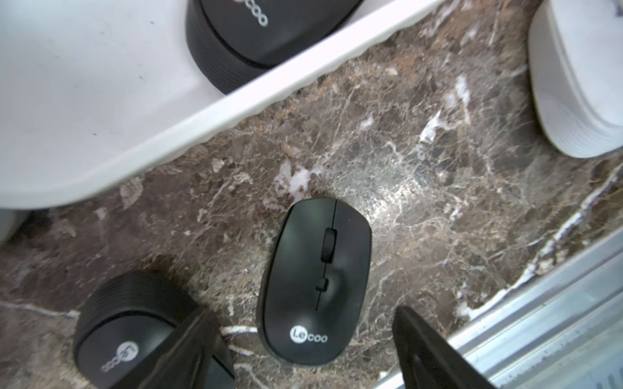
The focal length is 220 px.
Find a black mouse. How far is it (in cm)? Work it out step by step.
Pixel: (314, 281)
Edge pixels: (267, 268), (364, 295)
Apparent size = √((364 − 267)² + (295 − 268)²) = 101 px
Actual size ≈ 5.6 cm
Depth = focal length × actual size / apparent size = 220 × 5.6 / 101 = 12.2 cm
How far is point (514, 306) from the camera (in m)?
0.16
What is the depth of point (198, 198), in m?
0.13
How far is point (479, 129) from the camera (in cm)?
14.0
